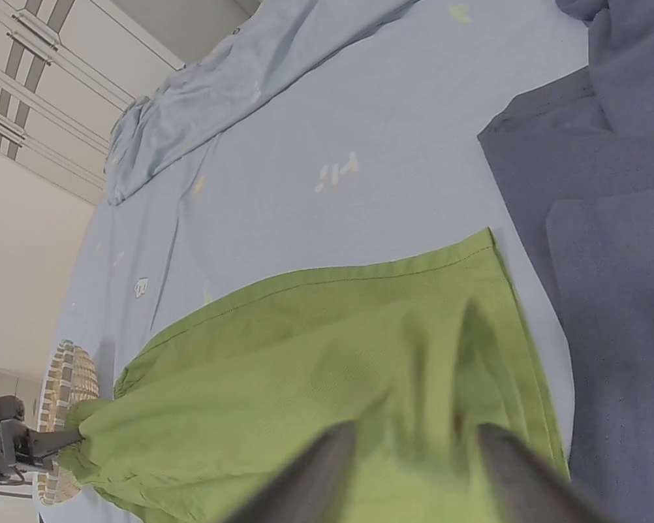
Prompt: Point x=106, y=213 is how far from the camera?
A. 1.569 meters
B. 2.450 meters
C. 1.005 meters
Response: C

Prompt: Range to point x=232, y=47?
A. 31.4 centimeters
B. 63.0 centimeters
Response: B

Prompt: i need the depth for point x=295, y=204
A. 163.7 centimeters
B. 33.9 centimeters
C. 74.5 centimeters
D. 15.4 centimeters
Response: B

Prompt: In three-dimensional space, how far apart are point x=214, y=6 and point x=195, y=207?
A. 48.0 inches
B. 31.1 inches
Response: A

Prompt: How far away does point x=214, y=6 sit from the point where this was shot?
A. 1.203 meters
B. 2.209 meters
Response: A

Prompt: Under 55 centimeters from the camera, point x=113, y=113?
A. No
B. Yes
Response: A

